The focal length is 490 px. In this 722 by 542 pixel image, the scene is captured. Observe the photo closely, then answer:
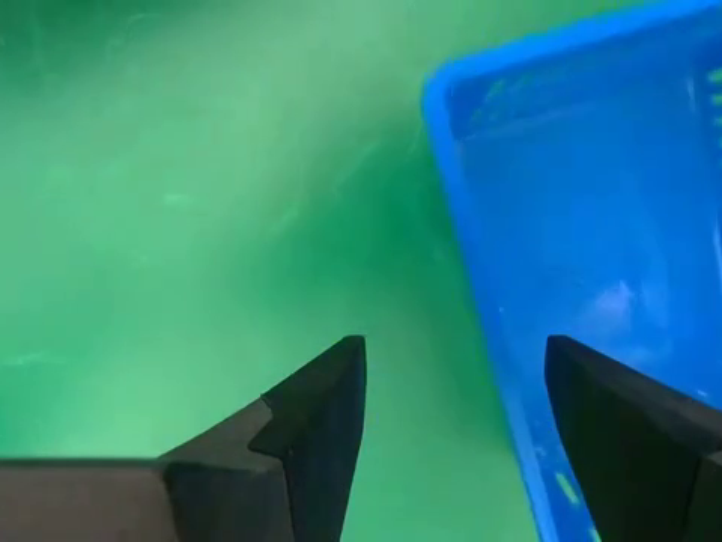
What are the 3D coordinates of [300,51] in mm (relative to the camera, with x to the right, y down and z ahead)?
(-18, -67, 151)

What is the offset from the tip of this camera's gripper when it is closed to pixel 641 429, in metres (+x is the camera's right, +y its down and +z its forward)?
(0.018, 0.002, -0.044)

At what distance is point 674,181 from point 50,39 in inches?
7.58

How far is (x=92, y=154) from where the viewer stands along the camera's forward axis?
0.499 feet

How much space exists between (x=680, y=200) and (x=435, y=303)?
88mm

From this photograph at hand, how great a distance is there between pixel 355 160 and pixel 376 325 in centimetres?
5.6

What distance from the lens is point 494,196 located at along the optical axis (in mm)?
155

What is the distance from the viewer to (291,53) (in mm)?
151

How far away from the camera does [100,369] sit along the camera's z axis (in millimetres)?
164

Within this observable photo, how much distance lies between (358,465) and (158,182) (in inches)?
4.67

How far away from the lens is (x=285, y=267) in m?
0.163

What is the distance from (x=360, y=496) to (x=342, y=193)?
0.112 metres

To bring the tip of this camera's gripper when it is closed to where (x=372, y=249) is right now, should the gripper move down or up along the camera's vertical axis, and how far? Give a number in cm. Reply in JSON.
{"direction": "up", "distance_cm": 2.7}

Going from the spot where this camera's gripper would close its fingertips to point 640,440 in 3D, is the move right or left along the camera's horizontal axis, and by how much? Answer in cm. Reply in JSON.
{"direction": "right", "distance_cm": 1.8}

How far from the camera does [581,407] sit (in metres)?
0.081

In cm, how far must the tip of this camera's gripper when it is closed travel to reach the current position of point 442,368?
7.0

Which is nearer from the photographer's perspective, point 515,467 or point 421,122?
point 421,122

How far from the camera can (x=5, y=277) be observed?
157mm

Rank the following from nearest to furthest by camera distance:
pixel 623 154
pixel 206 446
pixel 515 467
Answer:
pixel 206 446, pixel 623 154, pixel 515 467

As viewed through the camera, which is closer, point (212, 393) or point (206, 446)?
point (206, 446)

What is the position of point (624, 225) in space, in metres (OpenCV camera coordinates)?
(0.089, -0.015, 0.156)

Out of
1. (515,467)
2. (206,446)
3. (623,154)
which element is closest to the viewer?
(206,446)

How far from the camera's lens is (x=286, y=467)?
0.061 meters

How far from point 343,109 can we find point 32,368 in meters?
0.128

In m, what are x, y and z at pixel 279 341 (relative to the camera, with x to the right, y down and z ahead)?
(-0.027, 0.024, 0.168)

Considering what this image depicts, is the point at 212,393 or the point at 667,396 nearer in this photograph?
the point at 667,396

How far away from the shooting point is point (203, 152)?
0.507 feet
